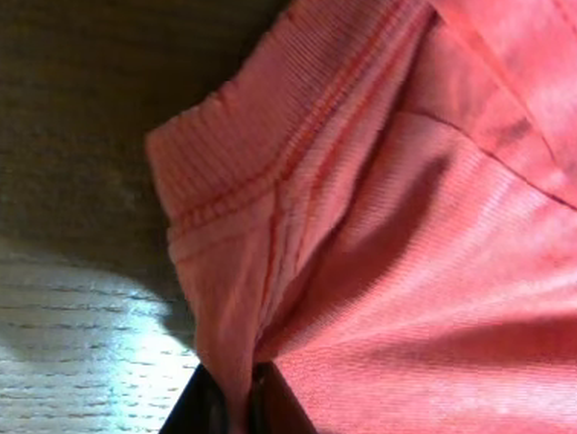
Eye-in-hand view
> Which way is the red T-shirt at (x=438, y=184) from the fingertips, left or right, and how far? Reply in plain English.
Maybe 4.2 centimetres to the right.
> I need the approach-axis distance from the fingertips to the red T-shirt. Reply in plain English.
Roughly 2.1 centimetres ahead of the tips.
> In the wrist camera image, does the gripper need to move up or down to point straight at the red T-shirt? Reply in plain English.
Shift up, then it points at the red T-shirt.
